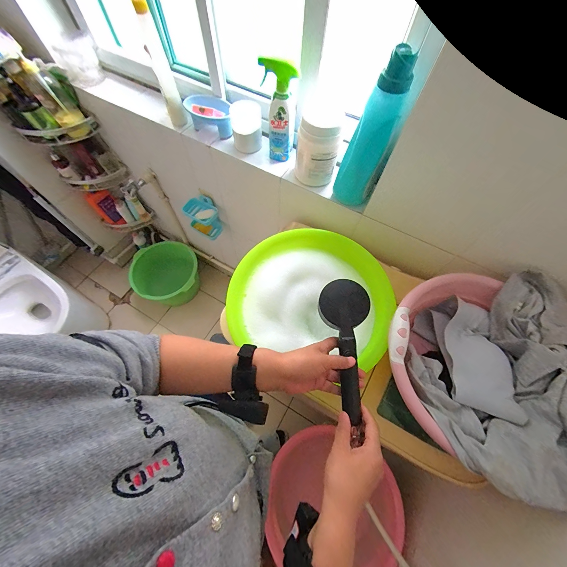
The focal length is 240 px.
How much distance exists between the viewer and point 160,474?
19.8 cm

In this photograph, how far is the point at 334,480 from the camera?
31.6cm

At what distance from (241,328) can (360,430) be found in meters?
0.298

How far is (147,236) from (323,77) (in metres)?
1.285

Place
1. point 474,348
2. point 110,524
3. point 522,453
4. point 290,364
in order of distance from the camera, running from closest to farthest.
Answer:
point 110,524, point 290,364, point 522,453, point 474,348

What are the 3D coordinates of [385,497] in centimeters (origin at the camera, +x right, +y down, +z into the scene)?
(29.5, 61.7, 70.7)

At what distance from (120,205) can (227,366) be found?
1259 millimetres

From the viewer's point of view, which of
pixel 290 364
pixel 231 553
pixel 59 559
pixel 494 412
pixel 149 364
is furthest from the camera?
pixel 494 412

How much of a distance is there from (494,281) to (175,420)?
65.0cm

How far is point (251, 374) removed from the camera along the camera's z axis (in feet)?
1.152

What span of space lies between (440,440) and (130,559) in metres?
0.464

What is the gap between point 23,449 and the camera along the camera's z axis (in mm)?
150

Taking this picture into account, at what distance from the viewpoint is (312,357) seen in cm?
36.1

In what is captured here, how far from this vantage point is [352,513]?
0.960 feet

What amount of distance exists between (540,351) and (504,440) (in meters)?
0.180

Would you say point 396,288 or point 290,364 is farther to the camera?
point 396,288

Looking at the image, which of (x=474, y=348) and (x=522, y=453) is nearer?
(x=522, y=453)

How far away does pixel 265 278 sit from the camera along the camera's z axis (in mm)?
591

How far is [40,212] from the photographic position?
3.789ft

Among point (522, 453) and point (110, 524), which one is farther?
point (522, 453)

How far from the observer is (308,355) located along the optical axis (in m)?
0.366

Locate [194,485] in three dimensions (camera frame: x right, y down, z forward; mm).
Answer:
(-78, 177, 214)

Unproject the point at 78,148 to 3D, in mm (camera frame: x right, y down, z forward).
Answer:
(-808, -533, 964)
